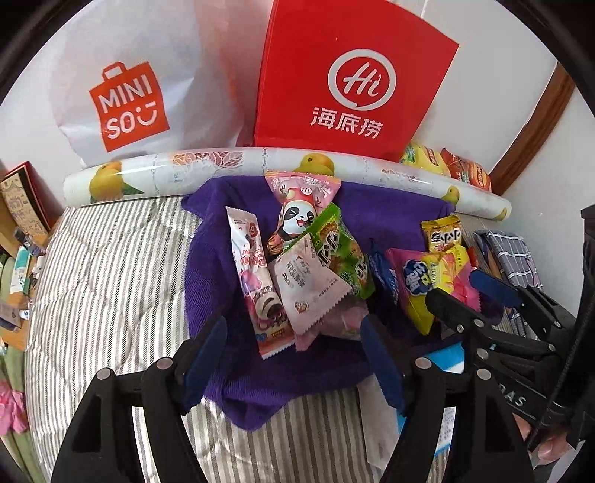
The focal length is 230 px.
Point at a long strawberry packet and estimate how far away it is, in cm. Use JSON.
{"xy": [253, 275], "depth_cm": 17.9}
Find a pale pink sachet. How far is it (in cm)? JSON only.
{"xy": [305, 286], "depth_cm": 17.0}
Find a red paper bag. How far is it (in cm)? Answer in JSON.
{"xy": [353, 74], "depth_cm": 19.0}
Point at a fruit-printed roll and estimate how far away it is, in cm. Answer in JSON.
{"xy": [223, 164], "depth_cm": 21.9}
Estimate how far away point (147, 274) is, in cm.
19.2
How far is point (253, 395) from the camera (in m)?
0.127
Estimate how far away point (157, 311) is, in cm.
17.6
